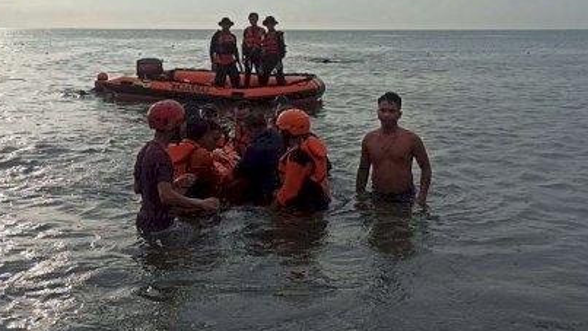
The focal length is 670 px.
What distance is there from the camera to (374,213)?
8683 millimetres

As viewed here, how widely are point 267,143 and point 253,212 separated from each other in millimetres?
897

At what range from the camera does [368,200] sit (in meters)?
9.16

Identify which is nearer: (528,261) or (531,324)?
(531,324)

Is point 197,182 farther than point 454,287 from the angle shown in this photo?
Yes

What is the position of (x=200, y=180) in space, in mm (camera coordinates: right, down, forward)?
(-1119, 172, 8039)

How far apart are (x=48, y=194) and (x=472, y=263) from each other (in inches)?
243

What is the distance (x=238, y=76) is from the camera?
66.6ft

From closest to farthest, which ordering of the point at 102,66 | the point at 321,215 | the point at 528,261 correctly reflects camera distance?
the point at 528,261, the point at 321,215, the point at 102,66

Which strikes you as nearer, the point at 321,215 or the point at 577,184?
the point at 321,215

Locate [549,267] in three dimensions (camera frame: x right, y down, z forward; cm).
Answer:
(263, 105, 701)

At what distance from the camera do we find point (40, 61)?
179ft

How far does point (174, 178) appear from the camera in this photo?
7.52 m

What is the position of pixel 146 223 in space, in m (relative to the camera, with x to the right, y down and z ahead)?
(-1.64, 0.65, 7.51)

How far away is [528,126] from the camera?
1831 cm

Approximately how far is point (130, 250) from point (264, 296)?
6.51 ft

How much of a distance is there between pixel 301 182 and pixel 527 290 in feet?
9.78

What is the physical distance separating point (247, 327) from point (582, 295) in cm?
315

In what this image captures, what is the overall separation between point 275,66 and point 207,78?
2.83m

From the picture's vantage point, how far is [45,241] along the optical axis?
763cm

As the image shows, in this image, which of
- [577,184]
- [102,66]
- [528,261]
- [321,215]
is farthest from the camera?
[102,66]

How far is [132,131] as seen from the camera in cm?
1632

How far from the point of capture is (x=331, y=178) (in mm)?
10934
